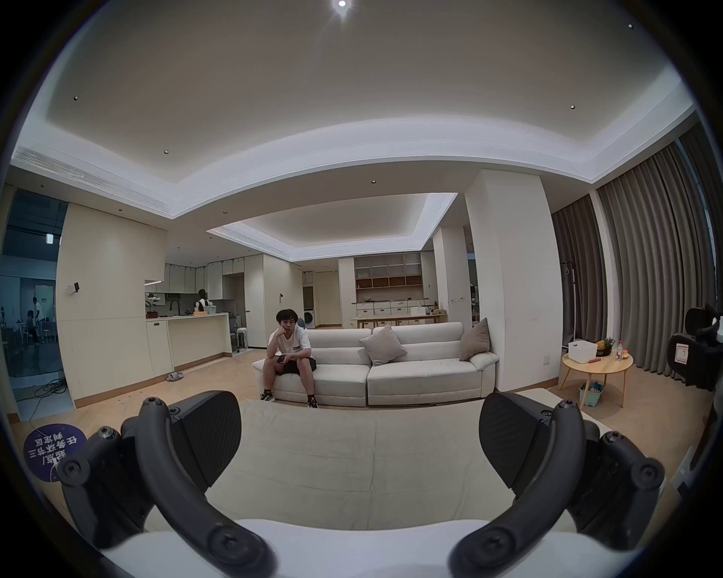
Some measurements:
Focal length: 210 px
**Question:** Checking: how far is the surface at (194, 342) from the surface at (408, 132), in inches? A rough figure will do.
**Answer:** 181

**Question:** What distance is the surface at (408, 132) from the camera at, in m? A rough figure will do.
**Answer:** 1.65

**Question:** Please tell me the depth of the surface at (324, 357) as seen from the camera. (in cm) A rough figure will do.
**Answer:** 259

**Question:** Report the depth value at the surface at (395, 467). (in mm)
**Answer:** 626

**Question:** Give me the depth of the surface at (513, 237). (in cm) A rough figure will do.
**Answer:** 170

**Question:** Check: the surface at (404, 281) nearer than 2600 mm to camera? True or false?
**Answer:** False.

